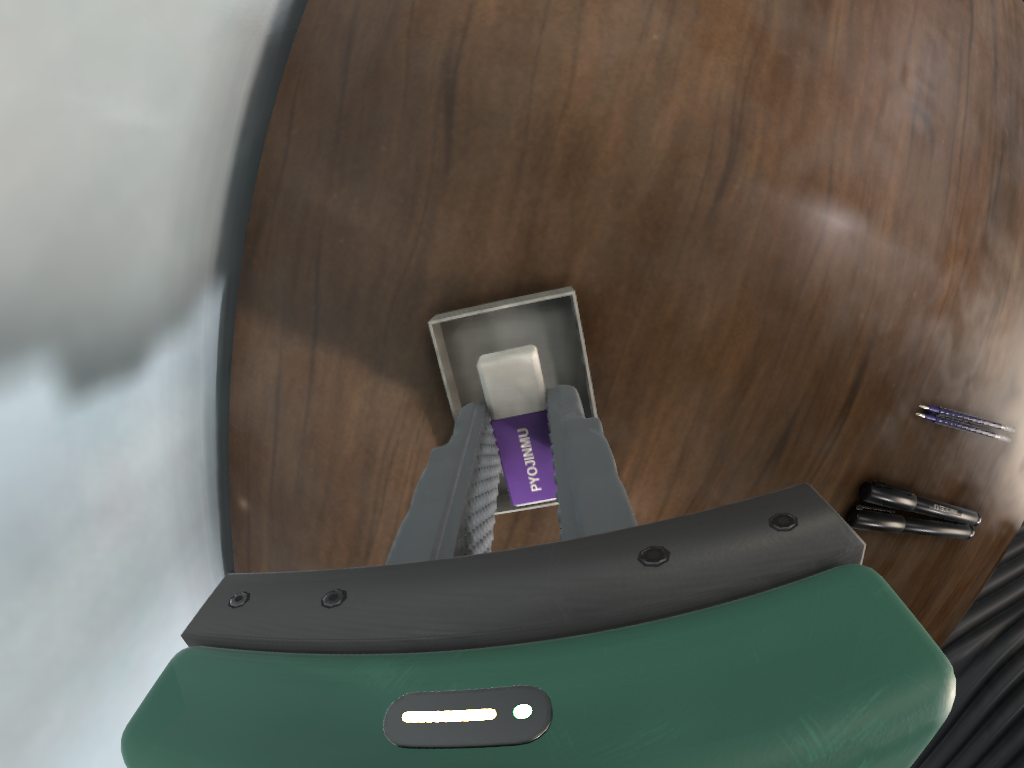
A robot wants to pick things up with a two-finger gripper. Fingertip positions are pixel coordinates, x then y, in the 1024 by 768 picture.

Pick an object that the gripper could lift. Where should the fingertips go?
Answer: [[423, 376], [608, 338]]

